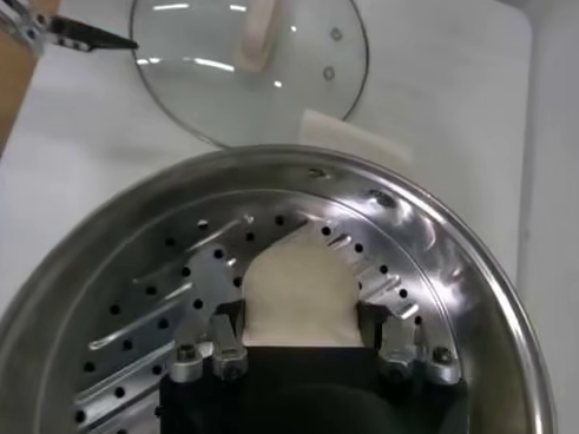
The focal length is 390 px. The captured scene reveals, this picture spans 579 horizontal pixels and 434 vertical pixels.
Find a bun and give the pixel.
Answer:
(298, 295)

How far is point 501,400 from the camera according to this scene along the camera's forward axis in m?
0.230

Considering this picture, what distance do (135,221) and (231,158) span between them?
0.067 meters

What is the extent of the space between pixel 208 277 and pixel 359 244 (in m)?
0.111

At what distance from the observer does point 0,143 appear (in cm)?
100.2

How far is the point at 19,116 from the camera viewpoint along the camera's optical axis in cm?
39.5

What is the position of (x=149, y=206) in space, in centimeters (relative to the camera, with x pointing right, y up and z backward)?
(-7.8, 0.6, -21.1)

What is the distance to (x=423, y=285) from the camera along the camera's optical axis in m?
0.278

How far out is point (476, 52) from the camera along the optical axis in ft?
1.716

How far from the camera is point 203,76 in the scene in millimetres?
434

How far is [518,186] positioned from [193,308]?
1.467ft

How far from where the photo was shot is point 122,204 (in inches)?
7.33

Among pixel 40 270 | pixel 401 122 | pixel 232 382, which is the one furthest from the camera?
pixel 401 122

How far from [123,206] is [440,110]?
16.95 inches

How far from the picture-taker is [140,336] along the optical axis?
239 millimetres

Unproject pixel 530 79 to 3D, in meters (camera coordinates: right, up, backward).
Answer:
(0.333, 0.190, -0.537)

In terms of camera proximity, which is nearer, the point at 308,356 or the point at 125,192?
the point at 308,356

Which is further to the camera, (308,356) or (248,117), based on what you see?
(248,117)
